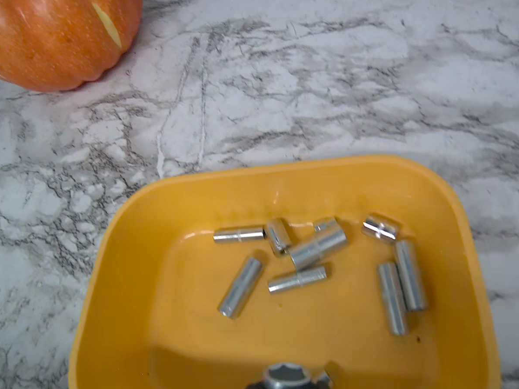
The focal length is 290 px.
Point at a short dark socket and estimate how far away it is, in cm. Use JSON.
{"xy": [288, 382], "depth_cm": 8.7}
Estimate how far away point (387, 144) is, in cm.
27.4
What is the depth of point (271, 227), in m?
0.246
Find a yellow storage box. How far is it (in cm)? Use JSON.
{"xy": [132, 344], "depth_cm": 22.4}
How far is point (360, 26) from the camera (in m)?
0.341
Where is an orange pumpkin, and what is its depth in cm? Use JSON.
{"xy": [37, 32], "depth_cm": 32.2}
